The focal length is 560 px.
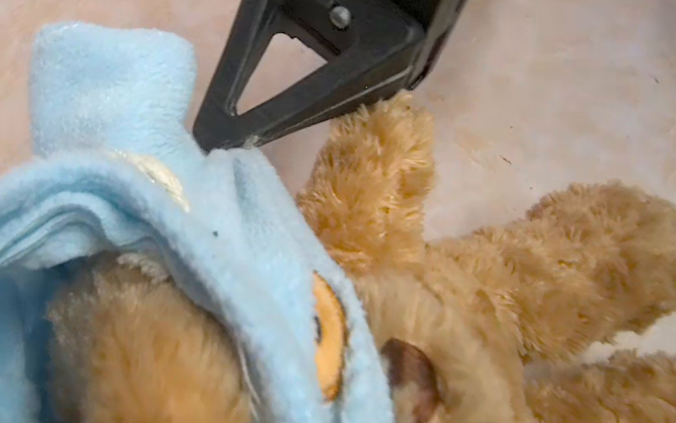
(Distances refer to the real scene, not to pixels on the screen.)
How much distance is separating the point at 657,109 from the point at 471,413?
350 millimetres

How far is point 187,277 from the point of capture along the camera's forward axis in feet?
0.289

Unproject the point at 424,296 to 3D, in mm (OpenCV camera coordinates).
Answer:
(23, 23, 183)

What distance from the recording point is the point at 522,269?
8.27 inches

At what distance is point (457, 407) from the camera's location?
173 mm

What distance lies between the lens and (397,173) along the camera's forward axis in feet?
0.707

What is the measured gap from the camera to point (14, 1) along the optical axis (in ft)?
1.852

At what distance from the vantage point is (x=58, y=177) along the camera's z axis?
0.087m

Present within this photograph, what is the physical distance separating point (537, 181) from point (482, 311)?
23.2 cm

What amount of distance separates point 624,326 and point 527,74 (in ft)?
0.983

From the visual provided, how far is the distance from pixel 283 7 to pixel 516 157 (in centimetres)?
25.2

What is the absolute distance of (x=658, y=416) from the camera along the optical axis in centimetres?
21.1

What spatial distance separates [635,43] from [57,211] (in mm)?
502

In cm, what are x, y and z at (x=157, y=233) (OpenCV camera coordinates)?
(-3.0, 0.3, 8.9)

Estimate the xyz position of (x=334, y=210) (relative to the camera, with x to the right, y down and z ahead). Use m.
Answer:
(-0.003, -0.001, 0.209)

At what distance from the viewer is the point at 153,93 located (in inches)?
5.60

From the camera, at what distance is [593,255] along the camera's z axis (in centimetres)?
20.9

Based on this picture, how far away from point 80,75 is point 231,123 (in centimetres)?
6.0
